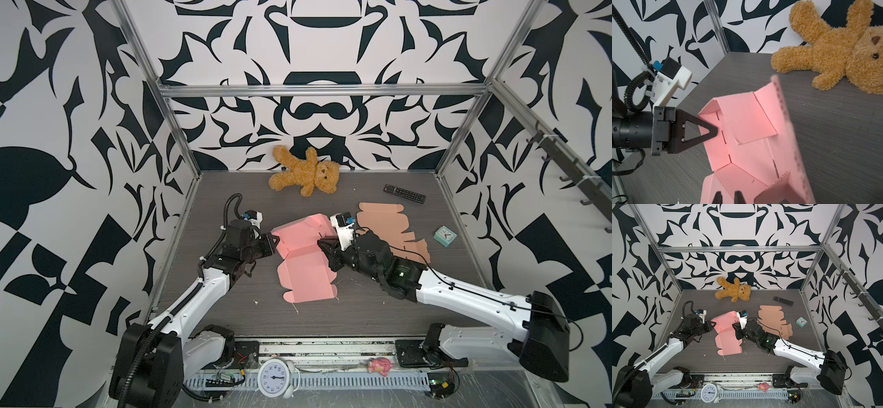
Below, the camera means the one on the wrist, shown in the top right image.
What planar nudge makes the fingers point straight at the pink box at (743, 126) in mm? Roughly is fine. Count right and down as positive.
[13, -31]

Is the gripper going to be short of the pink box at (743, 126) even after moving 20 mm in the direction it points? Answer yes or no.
yes

